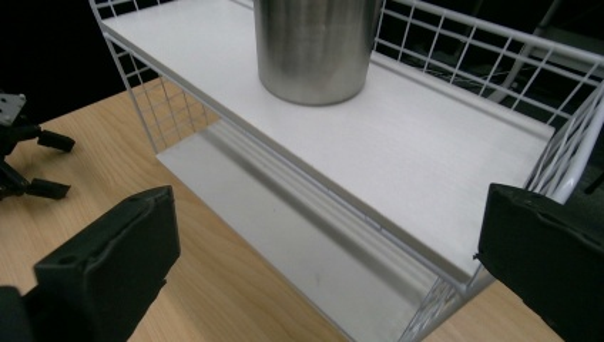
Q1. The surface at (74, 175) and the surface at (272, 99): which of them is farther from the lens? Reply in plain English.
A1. Of the two, the surface at (74, 175) and the surface at (272, 99), the farther is the surface at (74, 175).

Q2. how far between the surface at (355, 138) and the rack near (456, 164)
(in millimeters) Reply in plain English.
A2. The surface at (355, 138) and the rack near (456, 164) sit about 66 mm from each other.

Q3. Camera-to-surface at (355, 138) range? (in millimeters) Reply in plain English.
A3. The distance between the camera and the surface at (355, 138) comes out to 206 mm.

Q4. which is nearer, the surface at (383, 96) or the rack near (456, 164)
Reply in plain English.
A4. Comparing the surface at (383, 96) and the rack near (456, 164), the smaller distance from the camera belongs to the rack near (456, 164).

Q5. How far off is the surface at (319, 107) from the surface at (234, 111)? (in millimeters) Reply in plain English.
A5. The vector from the surface at (234, 111) to the surface at (319, 107) has a length of 62 mm.

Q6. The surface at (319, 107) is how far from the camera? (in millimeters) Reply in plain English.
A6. The depth of the surface at (319, 107) is 227 mm.

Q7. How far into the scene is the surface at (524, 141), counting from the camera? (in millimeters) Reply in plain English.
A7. The distance between the lens and the surface at (524, 141) is 219 mm.

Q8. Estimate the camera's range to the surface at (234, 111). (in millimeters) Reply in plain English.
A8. In this image, the depth of the surface at (234, 111) is roughly 219 mm.

